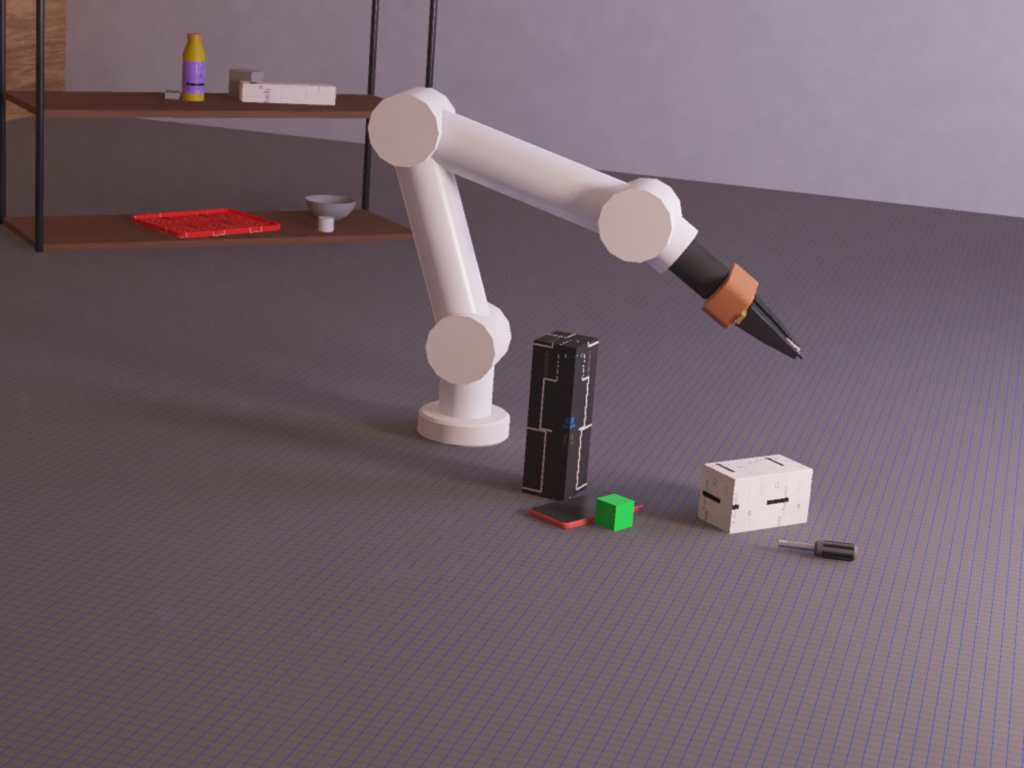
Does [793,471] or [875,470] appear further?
[875,470]

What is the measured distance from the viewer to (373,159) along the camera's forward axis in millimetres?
5258

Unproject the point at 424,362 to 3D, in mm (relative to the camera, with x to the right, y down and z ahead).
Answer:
(-145, -36, 3106)

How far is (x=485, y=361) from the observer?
2628 mm

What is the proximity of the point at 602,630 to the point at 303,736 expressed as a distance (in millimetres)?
423

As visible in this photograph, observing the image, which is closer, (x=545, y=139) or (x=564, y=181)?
(x=564, y=181)

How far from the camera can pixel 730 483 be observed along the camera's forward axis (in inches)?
93.20

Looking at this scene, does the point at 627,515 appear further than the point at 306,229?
No

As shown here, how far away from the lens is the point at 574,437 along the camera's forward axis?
2446 mm

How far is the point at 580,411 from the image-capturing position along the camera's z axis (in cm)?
244.8

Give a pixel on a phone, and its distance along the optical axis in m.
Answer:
(573,510), 2.398 m

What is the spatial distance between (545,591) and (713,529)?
1.107 ft

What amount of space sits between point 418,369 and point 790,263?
1.393m

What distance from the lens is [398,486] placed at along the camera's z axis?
8.097ft

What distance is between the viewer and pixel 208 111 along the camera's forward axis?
3.834 metres

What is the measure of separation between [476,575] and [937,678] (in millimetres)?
536

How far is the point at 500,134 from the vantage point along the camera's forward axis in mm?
2585

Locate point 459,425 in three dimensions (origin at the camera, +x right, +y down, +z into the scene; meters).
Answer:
(-0.074, 0.059, 2.648)
